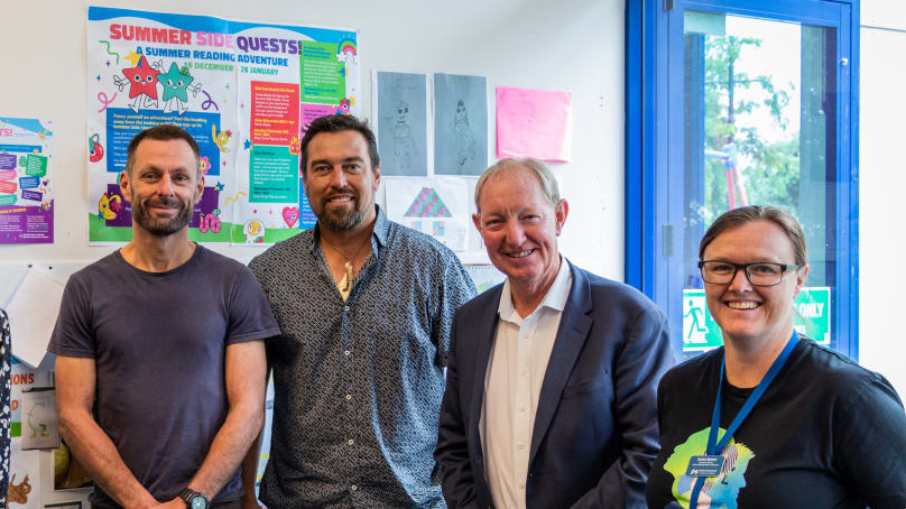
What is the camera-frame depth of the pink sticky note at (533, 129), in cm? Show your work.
Opposite edges: (534, 89), (534, 159)
Real span across the view ≈ 24.8 cm
Span in pixels = 159 − 89 = 70 px
Focal length ≈ 830 px
Depth = focal length × real span ÷ span in pixels = 830 × 24.8 ÷ 70 = 294.1 cm
